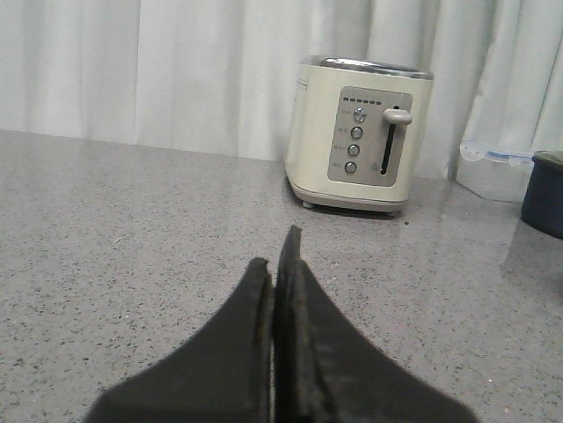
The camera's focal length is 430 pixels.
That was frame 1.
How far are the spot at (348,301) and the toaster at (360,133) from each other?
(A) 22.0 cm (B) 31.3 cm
(A)
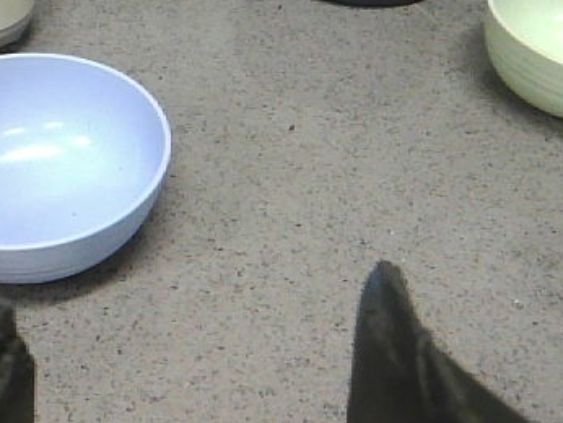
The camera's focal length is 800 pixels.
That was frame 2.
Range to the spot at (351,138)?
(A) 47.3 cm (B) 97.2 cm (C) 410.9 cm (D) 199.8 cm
(A)
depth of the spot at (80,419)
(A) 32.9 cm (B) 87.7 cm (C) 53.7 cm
(A)
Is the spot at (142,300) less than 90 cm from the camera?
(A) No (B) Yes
(B)
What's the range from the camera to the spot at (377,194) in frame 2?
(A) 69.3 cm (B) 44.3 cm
(B)
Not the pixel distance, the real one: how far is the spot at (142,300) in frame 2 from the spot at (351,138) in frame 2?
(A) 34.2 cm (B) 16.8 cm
(B)
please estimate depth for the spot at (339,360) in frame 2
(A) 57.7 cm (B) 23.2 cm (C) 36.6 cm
(C)
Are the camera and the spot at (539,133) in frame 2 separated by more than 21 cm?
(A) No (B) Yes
(B)
